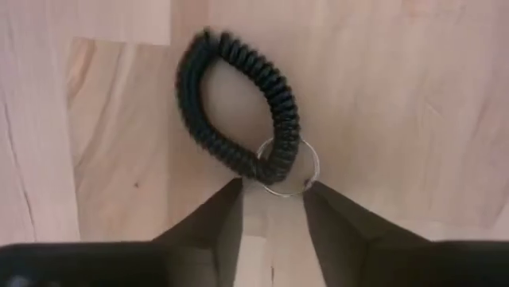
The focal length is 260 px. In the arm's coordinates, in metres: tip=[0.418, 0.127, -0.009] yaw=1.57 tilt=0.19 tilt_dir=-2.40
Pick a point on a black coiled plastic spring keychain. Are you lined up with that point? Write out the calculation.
Black coiled plastic spring keychain: at (239, 108)
Spot straight below the gripper: (277, 188)
Gap right in the image ≈ -0.015 m
Gap up in the image ≈ 0.034 m
Image right, in the arm's axes = (cos(yaw), sin(yaw)) = (cos(1.57), sin(1.57)) = (0.001, 1.000)
Image up, in the arm's axes = (-sin(yaw), cos(yaw)) = (-1.000, 0.001)
Move = gap right × image right + gap up × image up = -0.015 × (0.001, 1.000) + 0.034 × (-1.000, 0.001) = (-0.034, -0.015) m
New position = tip + move = (0.418, 0.127) + (-0.034, -0.015) = (0.384, 0.112) m
Length of the move = √((-0.034)² + (-0.015)²) = 0.037 m
Lined up (within 0.02 m)? 0.037 ≥ 0.02, so no
